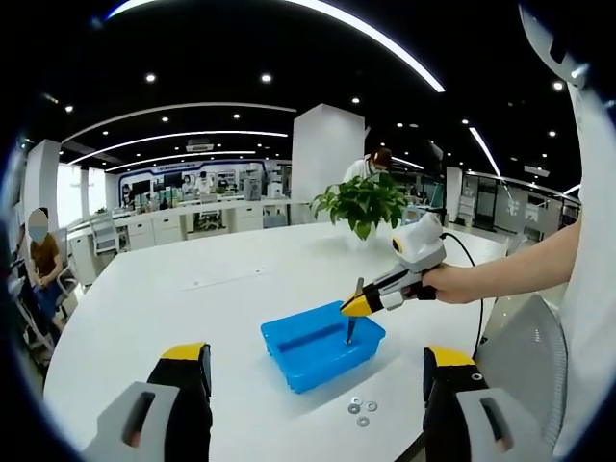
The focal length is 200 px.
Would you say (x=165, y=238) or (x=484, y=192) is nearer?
(x=165, y=238)

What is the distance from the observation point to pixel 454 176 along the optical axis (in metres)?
4.75

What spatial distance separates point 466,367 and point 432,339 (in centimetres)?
32.7

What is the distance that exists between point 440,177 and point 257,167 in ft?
16.94

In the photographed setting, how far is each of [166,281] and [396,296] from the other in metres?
0.63

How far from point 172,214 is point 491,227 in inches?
276.83

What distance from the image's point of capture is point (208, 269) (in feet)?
2.02

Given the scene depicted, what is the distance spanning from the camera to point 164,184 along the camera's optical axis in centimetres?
399.7

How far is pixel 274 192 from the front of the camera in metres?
3.56

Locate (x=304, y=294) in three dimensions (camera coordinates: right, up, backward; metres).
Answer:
(-0.040, -0.112, -0.508)

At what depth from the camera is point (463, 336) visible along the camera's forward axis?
0.32 meters

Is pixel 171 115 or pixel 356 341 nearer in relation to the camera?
pixel 356 341

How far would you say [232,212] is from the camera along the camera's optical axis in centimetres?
275.9

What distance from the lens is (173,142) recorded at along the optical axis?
3931 millimetres

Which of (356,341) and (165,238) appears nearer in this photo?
(356,341)

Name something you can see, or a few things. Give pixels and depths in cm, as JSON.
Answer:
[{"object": "container", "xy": [305, 358], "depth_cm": 29.8}]

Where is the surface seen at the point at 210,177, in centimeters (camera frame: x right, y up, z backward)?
(-317.7, 208.9, -497.8)

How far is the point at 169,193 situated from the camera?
4119mm
